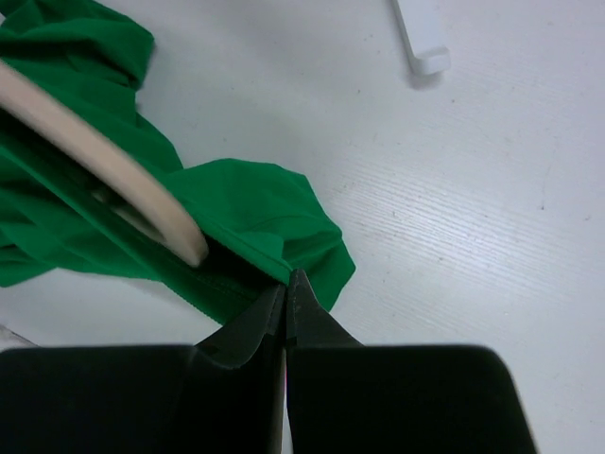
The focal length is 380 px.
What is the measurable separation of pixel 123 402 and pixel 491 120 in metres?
0.378

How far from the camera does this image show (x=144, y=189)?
0.399 ft

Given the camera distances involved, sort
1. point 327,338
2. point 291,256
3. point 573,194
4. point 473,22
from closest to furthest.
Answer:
point 327,338, point 291,256, point 573,194, point 473,22

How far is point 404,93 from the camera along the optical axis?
0.351 m

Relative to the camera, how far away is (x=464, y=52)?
1.149 ft

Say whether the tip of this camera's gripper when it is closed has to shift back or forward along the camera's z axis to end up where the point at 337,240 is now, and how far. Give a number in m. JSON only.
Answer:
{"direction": "forward", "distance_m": 0.171}

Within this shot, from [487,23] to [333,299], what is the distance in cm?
29.9

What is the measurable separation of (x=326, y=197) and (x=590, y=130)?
243 millimetres

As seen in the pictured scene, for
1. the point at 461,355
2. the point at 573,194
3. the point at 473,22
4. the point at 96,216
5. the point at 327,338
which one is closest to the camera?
the point at 461,355

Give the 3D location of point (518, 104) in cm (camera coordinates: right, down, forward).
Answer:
(19.6, -11.5, 33.9)

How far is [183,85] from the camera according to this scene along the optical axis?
0.376 metres

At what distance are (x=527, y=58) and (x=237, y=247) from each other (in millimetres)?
351

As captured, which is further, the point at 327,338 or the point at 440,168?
the point at 440,168

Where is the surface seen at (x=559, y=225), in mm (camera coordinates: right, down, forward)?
(222, -4, 322)

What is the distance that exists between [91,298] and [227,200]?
0.184 meters

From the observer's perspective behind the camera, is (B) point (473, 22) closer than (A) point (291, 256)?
No

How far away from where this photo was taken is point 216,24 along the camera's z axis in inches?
15.01

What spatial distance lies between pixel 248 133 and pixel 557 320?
1.054ft

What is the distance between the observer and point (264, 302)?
0.107 metres

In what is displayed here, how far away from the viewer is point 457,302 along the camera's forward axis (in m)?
0.323

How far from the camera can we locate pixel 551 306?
314 millimetres

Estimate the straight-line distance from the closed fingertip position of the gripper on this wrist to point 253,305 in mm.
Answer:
45

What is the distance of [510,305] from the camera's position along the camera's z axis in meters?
0.318

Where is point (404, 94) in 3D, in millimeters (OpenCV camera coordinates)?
(94, -128, 351)

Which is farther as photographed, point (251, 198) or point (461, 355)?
point (251, 198)

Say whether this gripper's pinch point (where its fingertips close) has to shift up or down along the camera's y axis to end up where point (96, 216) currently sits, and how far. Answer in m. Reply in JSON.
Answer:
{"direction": "up", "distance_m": 0.024}

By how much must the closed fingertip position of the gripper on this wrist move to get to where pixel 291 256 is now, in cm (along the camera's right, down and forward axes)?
(-0.5, 0.2, 14.2)
